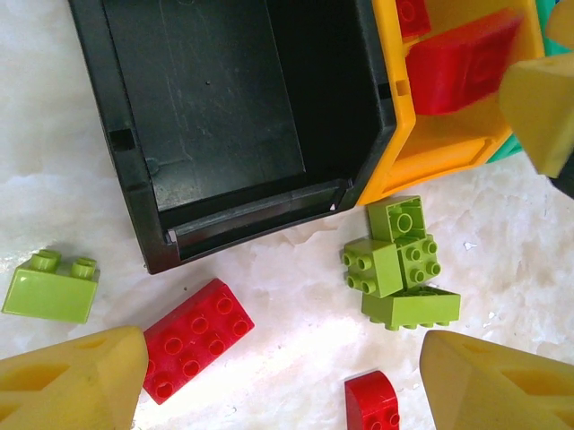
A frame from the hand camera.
Q: Would cropping away the right half of this picture keep the red lego near <193, 340> in view?
A: yes
Q: Which way could the lime lego near <50, 287> slide in the image and risk hitting the red lego near <193, 340>, left or right?
A: right
Q: If the photo were mistakenly rotated 180 degrees and then flipped top-to-bottom, which side of centre would the empty black container near <135, 171> be on, left or right?
A: right
